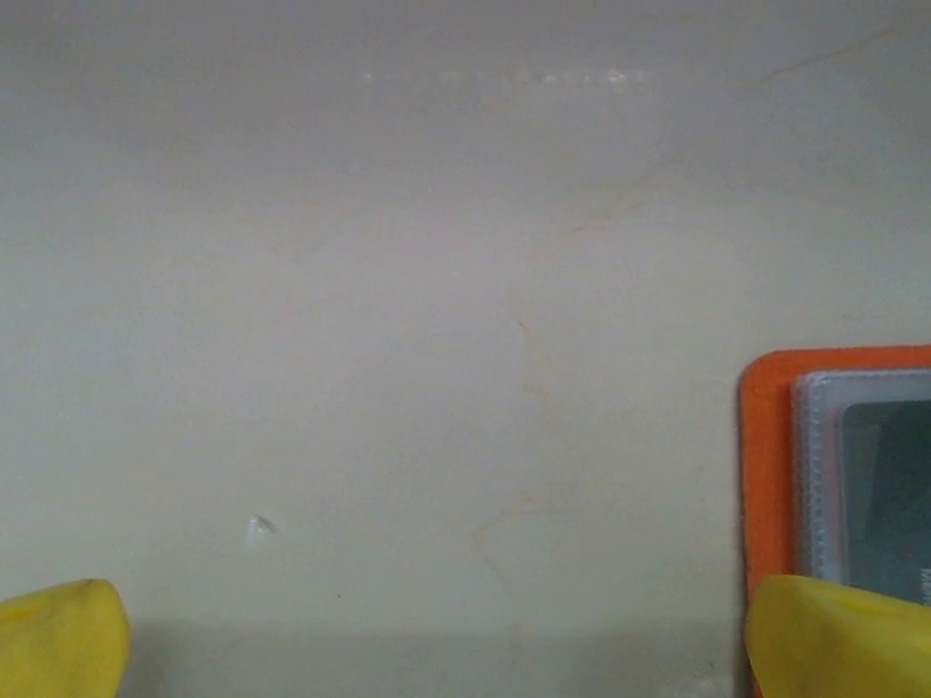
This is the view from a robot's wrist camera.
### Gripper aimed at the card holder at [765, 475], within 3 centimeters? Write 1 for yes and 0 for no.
0

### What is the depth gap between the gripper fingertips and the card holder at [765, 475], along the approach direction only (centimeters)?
About 2.5 centimeters

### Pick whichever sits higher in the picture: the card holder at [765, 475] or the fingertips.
The card holder at [765, 475]

